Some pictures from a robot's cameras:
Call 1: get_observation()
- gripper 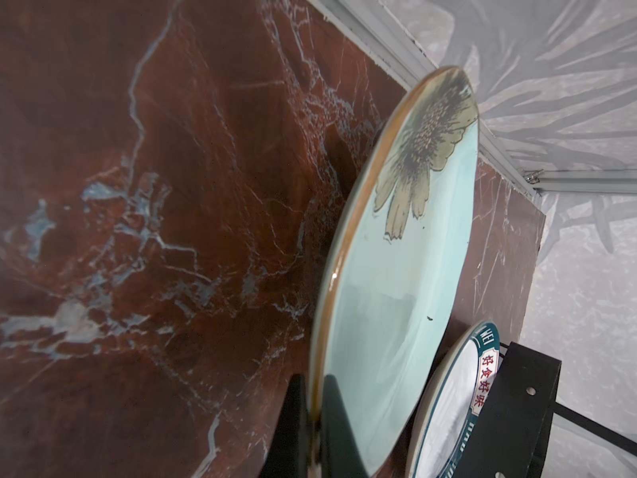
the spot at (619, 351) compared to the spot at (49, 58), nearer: spot at (49, 58)
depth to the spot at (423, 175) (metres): 0.151
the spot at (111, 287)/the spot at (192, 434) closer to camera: spot at (111, 287)
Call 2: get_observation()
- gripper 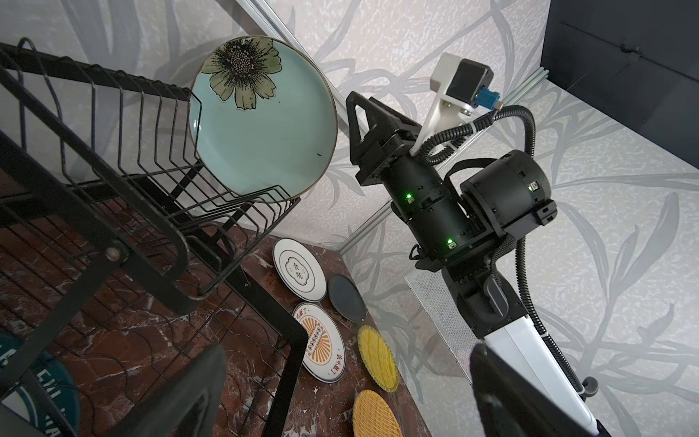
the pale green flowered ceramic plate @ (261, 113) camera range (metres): 0.341
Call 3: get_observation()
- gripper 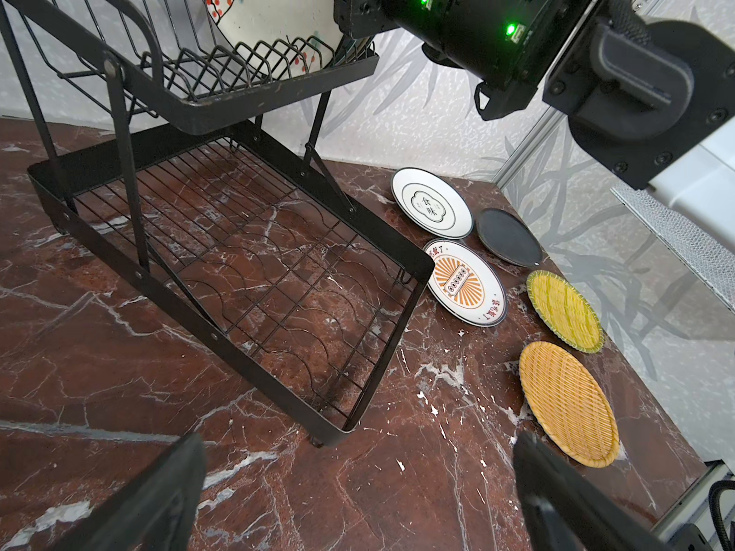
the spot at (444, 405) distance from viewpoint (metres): 0.418
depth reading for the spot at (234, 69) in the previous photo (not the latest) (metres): 0.321
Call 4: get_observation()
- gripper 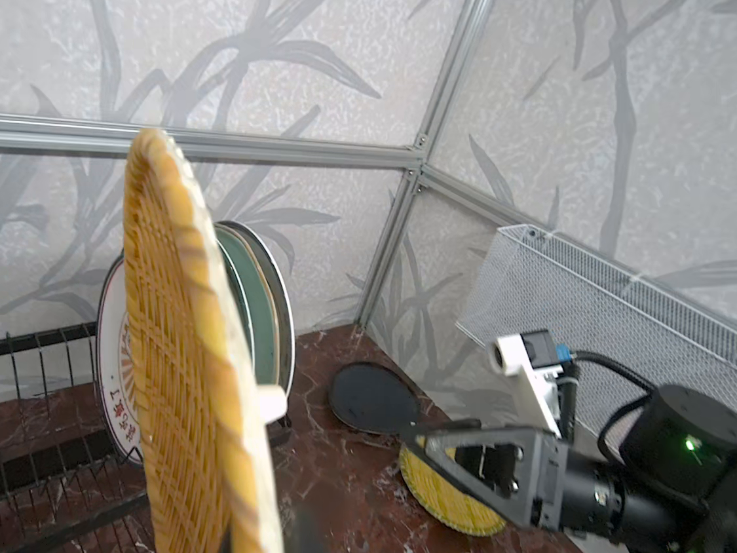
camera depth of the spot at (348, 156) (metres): 0.807
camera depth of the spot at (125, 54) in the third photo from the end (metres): 0.343
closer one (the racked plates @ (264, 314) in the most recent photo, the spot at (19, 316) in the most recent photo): racked plates @ (264, 314) in the most recent photo
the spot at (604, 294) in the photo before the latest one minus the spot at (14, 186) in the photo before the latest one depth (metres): 0.387
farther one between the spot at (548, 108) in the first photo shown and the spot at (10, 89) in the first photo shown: spot at (548, 108) in the first photo shown
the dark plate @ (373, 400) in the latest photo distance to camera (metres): 0.855
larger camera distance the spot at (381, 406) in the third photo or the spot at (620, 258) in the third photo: spot at (620, 258) in the third photo
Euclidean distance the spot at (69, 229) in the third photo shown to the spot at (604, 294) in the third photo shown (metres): 0.969
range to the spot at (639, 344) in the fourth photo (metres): 0.709
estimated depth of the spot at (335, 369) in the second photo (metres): 0.570
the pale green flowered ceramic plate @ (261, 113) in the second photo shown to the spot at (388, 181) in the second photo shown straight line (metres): 0.204
